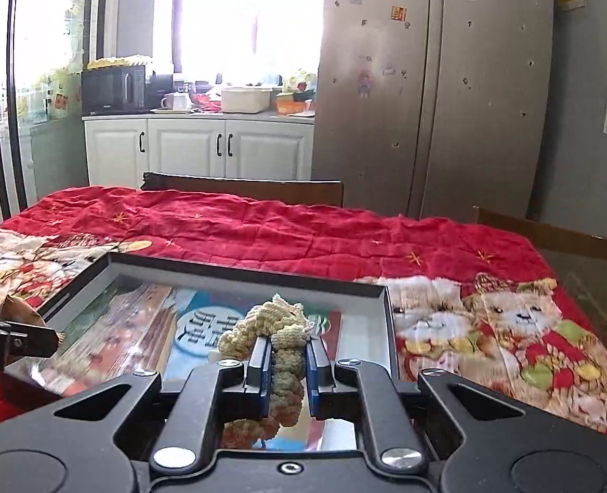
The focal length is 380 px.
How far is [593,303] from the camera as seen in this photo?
469 millimetres

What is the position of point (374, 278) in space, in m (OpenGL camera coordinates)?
(0.089, -0.040, -0.474)

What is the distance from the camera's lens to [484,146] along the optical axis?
4.387 ft

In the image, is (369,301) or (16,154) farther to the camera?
(16,154)

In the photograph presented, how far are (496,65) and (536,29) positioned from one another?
0.818 ft

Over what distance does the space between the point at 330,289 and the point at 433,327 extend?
0.384 ft

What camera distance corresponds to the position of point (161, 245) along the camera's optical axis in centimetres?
52.2

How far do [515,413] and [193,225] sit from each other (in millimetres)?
557

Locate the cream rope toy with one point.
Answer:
(272, 335)

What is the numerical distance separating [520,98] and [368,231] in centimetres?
111.2

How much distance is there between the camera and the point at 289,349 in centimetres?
13.7

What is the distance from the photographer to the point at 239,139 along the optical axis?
1.833 meters

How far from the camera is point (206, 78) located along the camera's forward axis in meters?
2.101

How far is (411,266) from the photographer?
19.92 inches

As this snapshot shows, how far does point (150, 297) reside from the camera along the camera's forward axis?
39.2 centimetres

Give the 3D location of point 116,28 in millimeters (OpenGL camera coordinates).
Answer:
(-1188, 1412, -1998)

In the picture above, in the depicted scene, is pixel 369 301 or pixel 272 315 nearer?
pixel 272 315
